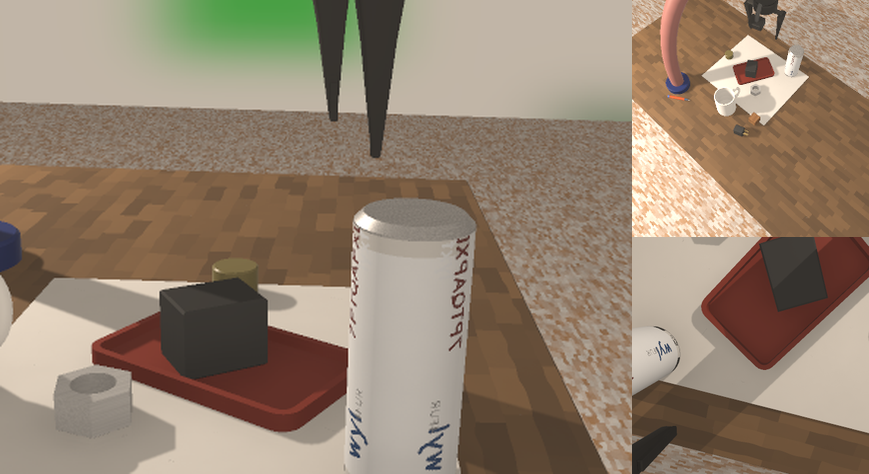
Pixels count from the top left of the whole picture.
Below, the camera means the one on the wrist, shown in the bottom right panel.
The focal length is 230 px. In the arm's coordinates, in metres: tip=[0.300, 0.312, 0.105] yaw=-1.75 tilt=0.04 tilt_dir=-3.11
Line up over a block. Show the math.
Block: at (793, 271)
Going straight down, the gripper lands at: (785, 359)
Offset right in the picture ≈ 0.004 m
Offset up in the picture ≈ 0.081 m
Picture right, in the arm's axes = (cos(yaw), sin(yaw)) = (cos(-1.75), sin(-1.75)) = (-0.178, -0.984)
Picture up, in the arm's axes = (-sin(yaw), cos(yaw)) = (0.984, -0.178)
Move = offset right * picture right + offset up * picture up = 0.004 * (-0.178, -0.984) + 0.081 * (0.984, -0.178) = (0.079, -0.018) m
Target = tip + move = (0.300, 0.312) + (0.079, -0.018) = (0.379, 0.294) m
Length of the move = sqrt(0.079^2 + (-0.018)^2) = 0.081 m
Lined up before the move (within 0.02 m)? 0.081 >= 0.02, so no
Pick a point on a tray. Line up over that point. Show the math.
Tray: at (756, 307)
Going straight down, the gripper lands at: (785, 359)
Offset right in the picture ≈ -0.031 m
Offset up in the picture ≈ 0.051 m
Picture right, in the arm's axes = (cos(yaw), sin(yaw)) = (cos(-1.75), sin(-1.75)) = (-0.178, -0.984)
Picture up, in the arm's axes = (-sin(yaw), cos(yaw)) = (0.984, -0.178)
Move = offset right * picture right + offset up * picture up = -0.031 * (-0.178, -0.984) + 0.051 * (0.984, -0.178) = (0.056, 0.021) m
Target = tip + move = (0.300, 0.312) + (0.056, 0.021) = (0.356, 0.333) m
Length of the move = sqrt(0.056^2 + 0.021^2) = 0.060 m
Lined up before the move (within 0.02 m)? 0.060 >= 0.02, so no
